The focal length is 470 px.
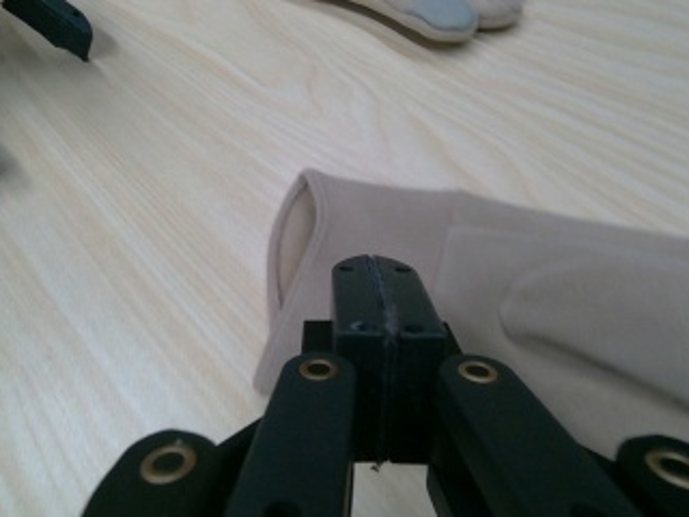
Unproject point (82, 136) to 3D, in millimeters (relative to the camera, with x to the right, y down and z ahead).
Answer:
(-119, -55, 205)

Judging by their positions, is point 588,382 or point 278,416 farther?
point 588,382

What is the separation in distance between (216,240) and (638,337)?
137 mm

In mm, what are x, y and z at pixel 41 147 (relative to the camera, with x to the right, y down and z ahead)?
(-137, -50, 204)

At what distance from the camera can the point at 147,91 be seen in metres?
0.215

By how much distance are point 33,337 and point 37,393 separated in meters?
0.021

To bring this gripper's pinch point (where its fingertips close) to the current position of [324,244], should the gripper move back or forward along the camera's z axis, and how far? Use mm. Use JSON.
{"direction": "forward", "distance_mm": 55}

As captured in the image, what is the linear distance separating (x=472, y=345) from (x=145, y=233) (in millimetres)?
126

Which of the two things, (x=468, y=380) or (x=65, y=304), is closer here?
(x=468, y=380)

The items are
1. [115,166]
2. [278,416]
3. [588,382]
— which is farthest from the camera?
[115,166]

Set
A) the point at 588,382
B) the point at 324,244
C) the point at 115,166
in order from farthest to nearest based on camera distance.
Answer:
the point at 115,166 > the point at 324,244 > the point at 588,382

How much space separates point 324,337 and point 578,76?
0.172m

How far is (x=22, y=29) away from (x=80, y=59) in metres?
0.053

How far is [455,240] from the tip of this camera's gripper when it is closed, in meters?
0.064

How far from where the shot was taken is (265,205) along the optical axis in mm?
179

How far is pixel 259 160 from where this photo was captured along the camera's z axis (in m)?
0.190

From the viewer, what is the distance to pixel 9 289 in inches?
6.71

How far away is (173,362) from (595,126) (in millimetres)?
179

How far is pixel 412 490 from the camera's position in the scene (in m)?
0.111

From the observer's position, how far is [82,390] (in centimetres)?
15.0

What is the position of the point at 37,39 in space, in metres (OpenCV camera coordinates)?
(-0.166, -0.118, 0.243)

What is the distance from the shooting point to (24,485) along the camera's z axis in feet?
0.451

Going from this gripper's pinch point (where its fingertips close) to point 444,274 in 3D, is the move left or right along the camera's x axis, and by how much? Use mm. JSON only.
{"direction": "right", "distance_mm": 29}

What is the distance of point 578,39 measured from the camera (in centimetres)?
20.7

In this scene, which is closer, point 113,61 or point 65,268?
point 65,268

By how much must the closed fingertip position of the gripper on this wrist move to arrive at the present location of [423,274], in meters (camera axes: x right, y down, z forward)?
(0.023, -0.003, 0.045)

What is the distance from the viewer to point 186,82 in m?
0.216
